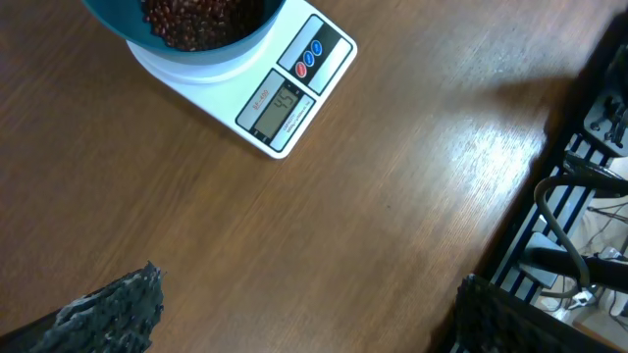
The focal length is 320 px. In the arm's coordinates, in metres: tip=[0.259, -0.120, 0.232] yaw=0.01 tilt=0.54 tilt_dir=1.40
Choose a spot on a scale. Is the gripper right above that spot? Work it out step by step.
Scale: pixel (289, 98)
Going straight down, the gripper lands at: (289, 225)
Offset right in the image ~ -0.001 m
Offset up in the image ~ 0.130 m
Image right, in the arm's axes = (cos(yaw), sin(yaw)) = (cos(0.01), sin(0.01)) = (1.000, 0.010)
Image up, in the arm's axes = (-sin(yaw), cos(yaw)) = (-0.010, 1.000)
Move = offset right * image right + offset up * image up = -0.001 * (1.000, 0.010) + 0.130 * (-0.010, 1.000) = (-0.002, 0.130) m
New position = tip + move = (0.259, -0.120) + (-0.002, 0.130) = (0.257, 0.010) m
Distance to move = sqrt((-0.002)**2 + 0.130**2) = 0.130 m
Lined up (within 0.02 m)? 0.130 >= 0.02, so no
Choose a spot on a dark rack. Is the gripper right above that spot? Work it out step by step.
Dark rack: pixel (579, 196)
Going straight down, the gripper lands at: (289, 225)
Offset right in the image ~ 0.336 m
Offset up in the image ~ 0.033 m
Image right, in the arm's axes = (cos(yaw), sin(yaw)) = (cos(0.01), sin(0.01)) = (1.000, 0.010)
Image up, in the arm's axes = (-sin(yaw), cos(yaw)) = (-0.010, 1.000)
Move = offset right * image right + offset up * image up = 0.336 * (1.000, 0.010) + 0.033 * (-0.010, 1.000) = (0.336, 0.036) m
New position = tip + move = (0.259, -0.120) + (0.336, 0.036) = (0.595, -0.084) m
Distance to move = sqrt(0.336**2 + 0.036**2) = 0.338 m
Lined up (within 0.02 m)? 0.338 >= 0.02, so no
